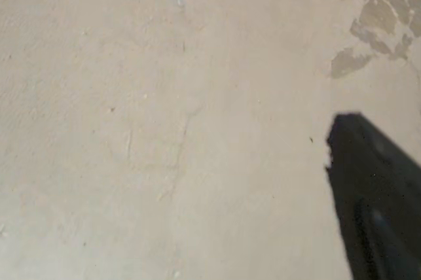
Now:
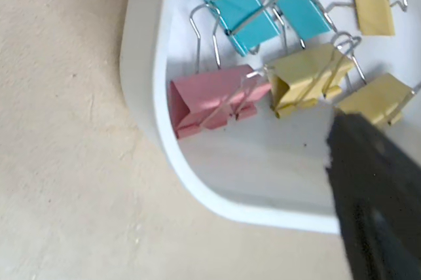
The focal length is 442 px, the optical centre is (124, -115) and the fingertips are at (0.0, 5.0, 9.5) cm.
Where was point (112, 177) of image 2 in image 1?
[150, 219]
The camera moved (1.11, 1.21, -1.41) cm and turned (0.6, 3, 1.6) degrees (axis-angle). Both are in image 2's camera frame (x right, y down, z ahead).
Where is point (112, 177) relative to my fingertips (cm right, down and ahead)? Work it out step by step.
In image 1: (150, 219)
Lens distortion: small
Without the rotation = (150, 219) rotated by (-0.6, -3, -1.6) degrees = (136, 225)
Parallax in y = 225 - 177 = 48 px
Pixels from centre = 225 - (-115) = 340 px
Depth = (focal length * move down - pixels from centre * move ahead) / parallax = (442 * 1.21 - 340 * (-1.41)) / 48 = (534.82 - (-479.4)) / 48 = 1014.22 / 48 = 21.1 cm
Right of the camera ~ -0.6 cm
Down from the camera ~ 13.1 cm
Offset = (right, down, depth) - fingertips = (-0.6, 13.1, 21.1) - (0.0, 5.0, 9.5) = (-0.6, 8.1, 11.6) cm
If I closed now, would that point be between the fingertips? no
